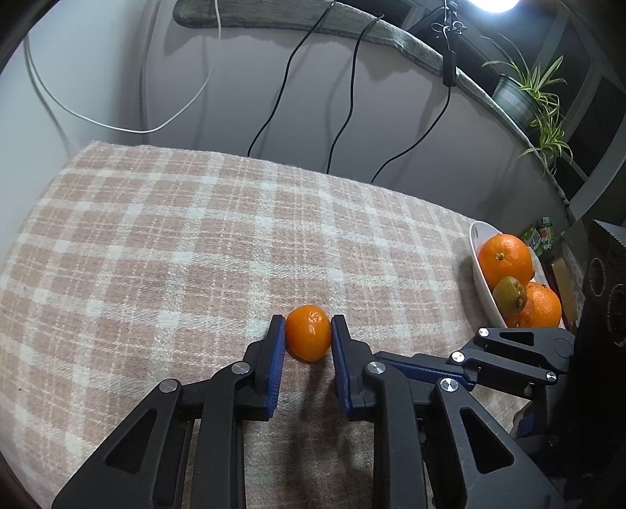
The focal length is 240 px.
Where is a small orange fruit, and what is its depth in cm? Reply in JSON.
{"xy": [307, 327], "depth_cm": 11.4}
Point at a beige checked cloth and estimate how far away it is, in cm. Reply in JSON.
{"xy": [151, 262], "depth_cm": 12.0}
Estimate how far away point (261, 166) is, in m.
0.20
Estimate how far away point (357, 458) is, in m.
0.10
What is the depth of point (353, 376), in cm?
7.6
